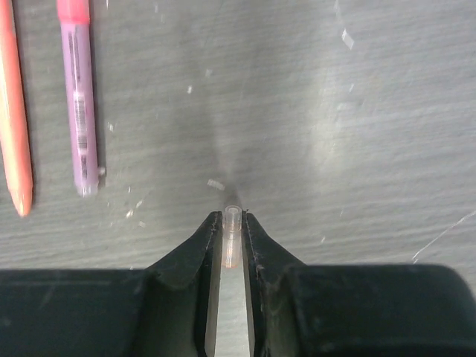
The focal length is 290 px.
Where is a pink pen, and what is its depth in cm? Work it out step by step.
Location: (78, 71)
Edge pixels: (67, 98), (92, 96)
Span in pixels = sqrt((92 - 67)^2 + (98 - 96)^2) = 25 px
Real span: about 1.1 cm
Depth = focal length * real span / span in pixels = 290 * 1.1 / 25 = 12.8 cm
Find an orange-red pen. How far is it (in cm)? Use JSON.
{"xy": [13, 133], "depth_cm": 13.9}
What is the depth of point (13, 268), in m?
0.175
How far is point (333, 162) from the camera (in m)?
0.154
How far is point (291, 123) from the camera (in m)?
0.147
